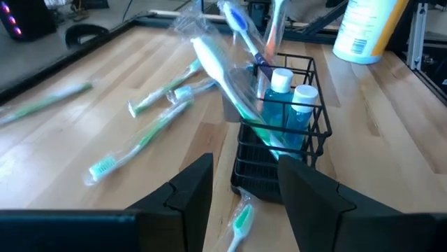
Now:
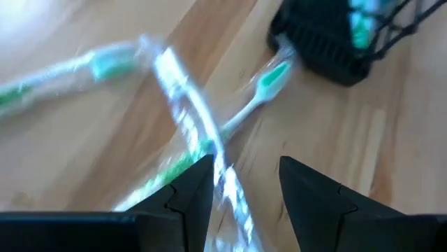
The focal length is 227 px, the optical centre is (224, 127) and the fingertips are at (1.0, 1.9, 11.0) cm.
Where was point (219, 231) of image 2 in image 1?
out of view
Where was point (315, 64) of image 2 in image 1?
[266, 197]
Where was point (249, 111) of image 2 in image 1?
[234, 248]
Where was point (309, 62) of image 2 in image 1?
[263, 198]
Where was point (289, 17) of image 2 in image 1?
[240, 176]
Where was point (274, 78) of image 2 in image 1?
[243, 220]
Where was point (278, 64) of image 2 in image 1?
[243, 208]
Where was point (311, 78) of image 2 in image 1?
[270, 207]
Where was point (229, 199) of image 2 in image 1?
out of view
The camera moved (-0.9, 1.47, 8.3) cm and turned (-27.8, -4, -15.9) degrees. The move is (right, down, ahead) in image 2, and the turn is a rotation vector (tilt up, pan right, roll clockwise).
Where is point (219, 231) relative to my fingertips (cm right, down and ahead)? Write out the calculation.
Match in image 1: out of view, so can't triangulate
Depth ≈ 12.9 cm
Right of the camera = (x - centre x) * depth / focal length = (219 - 224) * 12.9 / 227 = -0.3 cm
Down from the camera = (y - centre y) * depth / focal length = (231 - 127) * 12.9 / 227 = 5.9 cm
Offset = (right, down, depth) - fingertips = (-0.3, 5.9, 12.9) - (1.0, 1.9, 11.0) = (-1.3, 4.0, 1.9) cm
Between the fingers? no
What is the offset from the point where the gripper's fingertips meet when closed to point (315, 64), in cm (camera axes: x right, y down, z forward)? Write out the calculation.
Match in image 1: (266, 197)
Lens distortion: small
Corrected for the turn = (266, 197) rotated by (27.8, 4, 15.9) degrees = (276, 97)
Shift in x = 276 - 315 = -39 px
Pixels from centre = 276 - 224 = 52 px
Depth = (focal length * move right - pixels from centre * move ahead) / shift = (227 * (-0.9) - 52 * 8.3) / (-39) = (-204.3 - 431.6) / (-39) = -635.9 / (-39) = 16.3 cm
Right of the camera = (x - centre x) * depth / focal length = (315 - 224) * 16.3 / 227 = 6.5 cm
Down from the camera = (y - centre y) * depth / focal length = (64 - 127) * 16.3 / 227 = -4.5 cm
Offset = (right, down, depth) - fingertips = (6.5, -4.5, 16.3) - (1.0, 1.9, 11.0) = (5.5, -6.4, 5.3) cm
Between the fingers? no
